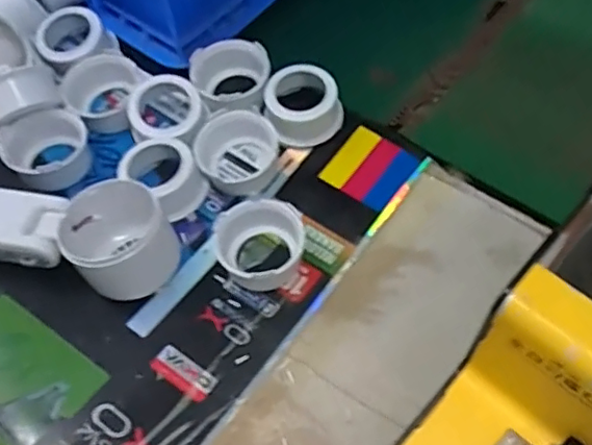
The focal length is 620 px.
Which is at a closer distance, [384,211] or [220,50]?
[384,211]

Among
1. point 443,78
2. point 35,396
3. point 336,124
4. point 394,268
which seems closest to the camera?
point 35,396

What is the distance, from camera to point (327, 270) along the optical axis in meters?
0.383

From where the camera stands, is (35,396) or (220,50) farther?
(220,50)

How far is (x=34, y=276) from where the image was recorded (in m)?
0.381

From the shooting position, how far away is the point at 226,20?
0.488 m

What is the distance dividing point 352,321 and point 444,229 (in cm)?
8.6

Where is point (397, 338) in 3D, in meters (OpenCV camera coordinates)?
(0.061, 0.069, 0.359)

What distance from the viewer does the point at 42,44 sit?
0.455 meters

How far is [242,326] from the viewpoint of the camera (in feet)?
1.203

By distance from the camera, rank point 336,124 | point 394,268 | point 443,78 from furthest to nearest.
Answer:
point 443,78 > point 336,124 > point 394,268

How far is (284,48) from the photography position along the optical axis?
454 millimetres

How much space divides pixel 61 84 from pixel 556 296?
37.4cm

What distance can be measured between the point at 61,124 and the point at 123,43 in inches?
3.11

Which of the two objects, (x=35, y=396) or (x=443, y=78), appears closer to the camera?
(x=35, y=396)

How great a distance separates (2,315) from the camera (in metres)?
0.371

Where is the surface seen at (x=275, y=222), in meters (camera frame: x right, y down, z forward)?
(-0.013, 0.000, 0.392)

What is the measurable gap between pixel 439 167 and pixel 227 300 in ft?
0.564

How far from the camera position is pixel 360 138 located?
0.431 m

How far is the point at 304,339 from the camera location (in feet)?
1.182

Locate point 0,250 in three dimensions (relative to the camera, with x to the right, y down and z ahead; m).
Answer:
(-0.175, 0.017, 0.377)

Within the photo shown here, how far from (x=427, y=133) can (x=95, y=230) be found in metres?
0.242

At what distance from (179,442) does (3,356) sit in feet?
0.378
